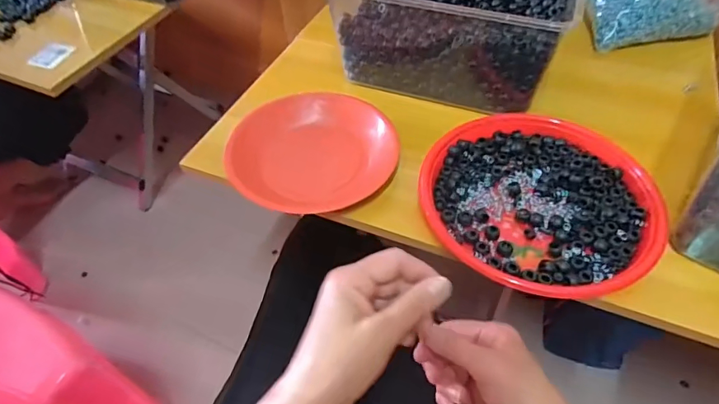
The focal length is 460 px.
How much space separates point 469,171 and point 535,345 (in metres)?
0.569

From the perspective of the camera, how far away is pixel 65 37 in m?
0.818

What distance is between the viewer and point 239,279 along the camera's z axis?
1.196 metres

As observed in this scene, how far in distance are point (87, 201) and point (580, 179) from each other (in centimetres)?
113.5

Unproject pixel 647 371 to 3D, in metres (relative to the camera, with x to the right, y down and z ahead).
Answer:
(0.522, 0.307, 0.839)

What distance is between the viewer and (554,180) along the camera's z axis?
501 millimetres

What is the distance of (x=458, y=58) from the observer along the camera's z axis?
541 millimetres

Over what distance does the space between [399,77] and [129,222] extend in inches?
34.88

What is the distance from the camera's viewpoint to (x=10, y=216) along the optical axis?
3.529ft

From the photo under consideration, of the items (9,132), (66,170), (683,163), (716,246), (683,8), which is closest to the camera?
(716,246)

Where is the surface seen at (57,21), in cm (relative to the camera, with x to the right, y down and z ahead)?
(-51.4, -30.8, 78.8)

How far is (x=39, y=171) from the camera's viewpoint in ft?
3.493

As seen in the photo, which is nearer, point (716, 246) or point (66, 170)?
point (716, 246)

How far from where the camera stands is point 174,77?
52.60 inches

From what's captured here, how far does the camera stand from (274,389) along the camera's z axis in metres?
0.288

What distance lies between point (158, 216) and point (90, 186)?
7.13 inches

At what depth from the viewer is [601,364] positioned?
2.862 feet

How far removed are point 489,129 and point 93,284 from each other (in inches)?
37.11

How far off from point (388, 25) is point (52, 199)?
99.2cm

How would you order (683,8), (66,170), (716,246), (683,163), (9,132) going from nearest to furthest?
(716,246), (683,163), (683,8), (9,132), (66,170)

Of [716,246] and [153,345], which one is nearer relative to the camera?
[716,246]

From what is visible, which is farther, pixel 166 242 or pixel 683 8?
pixel 166 242

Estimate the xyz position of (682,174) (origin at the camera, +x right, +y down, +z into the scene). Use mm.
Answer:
(350, -30, 503)
